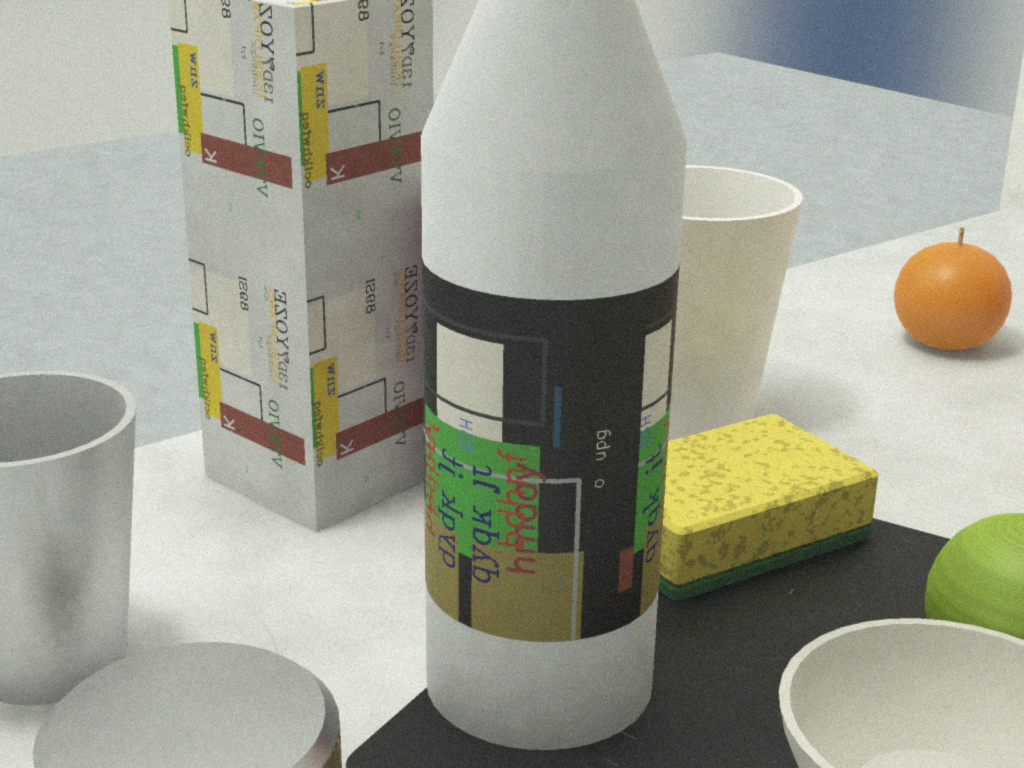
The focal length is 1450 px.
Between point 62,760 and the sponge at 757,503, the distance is 27 cm.
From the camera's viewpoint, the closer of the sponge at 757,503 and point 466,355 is point 466,355.
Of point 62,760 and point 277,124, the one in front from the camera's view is point 62,760.
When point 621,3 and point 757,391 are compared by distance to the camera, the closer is point 621,3.
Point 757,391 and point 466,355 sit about 29 cm from each other.
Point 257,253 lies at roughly 55 cm from the camera.
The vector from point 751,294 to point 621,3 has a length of 26 cm.
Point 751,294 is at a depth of 63 cm.
